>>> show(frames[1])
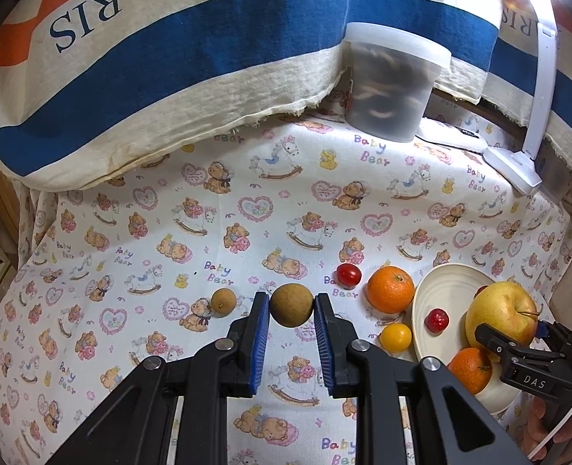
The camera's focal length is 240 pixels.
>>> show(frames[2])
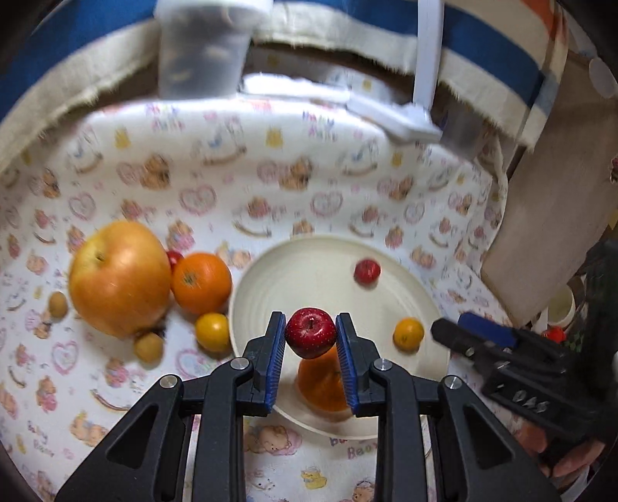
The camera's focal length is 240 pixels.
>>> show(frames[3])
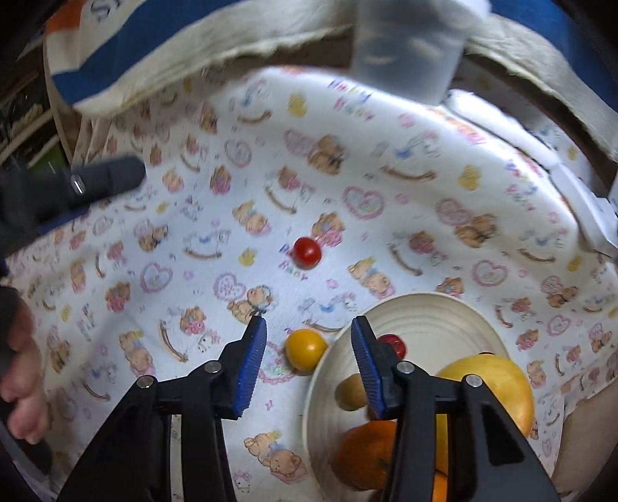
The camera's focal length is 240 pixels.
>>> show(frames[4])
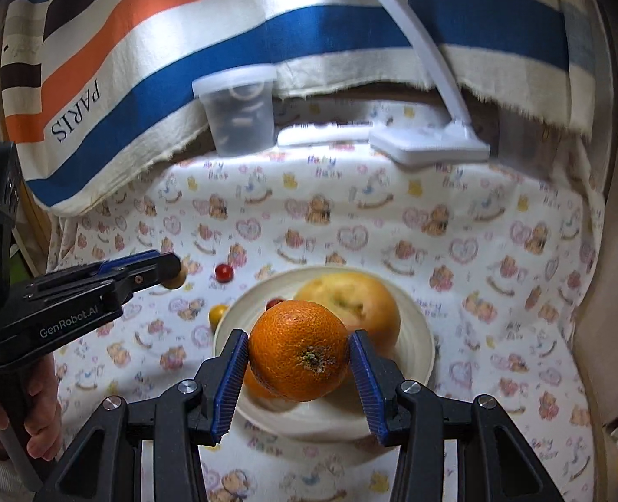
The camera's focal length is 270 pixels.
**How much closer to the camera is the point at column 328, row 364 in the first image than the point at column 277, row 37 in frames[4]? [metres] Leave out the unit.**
0.165

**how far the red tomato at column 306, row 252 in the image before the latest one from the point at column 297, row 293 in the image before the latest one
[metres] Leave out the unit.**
0.035

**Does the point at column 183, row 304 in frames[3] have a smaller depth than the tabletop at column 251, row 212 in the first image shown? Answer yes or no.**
yes

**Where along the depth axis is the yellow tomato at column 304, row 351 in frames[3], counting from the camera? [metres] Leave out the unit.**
0.146

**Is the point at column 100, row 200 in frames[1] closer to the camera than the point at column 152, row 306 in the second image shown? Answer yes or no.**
no

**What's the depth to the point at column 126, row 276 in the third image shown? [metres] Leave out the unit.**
0.179

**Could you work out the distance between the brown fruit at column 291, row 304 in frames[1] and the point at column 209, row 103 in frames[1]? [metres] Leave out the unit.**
0.144

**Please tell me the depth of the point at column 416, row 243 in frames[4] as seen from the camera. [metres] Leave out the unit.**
0.286

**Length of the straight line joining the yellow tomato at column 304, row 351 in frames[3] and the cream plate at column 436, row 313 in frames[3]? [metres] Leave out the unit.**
0.119

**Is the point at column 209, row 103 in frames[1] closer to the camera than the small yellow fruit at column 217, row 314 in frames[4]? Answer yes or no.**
yes

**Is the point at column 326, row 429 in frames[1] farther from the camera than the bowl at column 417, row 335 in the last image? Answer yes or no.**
no

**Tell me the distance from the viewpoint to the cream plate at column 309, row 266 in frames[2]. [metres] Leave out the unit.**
0.239

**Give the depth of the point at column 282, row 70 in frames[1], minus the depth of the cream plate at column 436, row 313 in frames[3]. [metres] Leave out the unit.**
-0.039

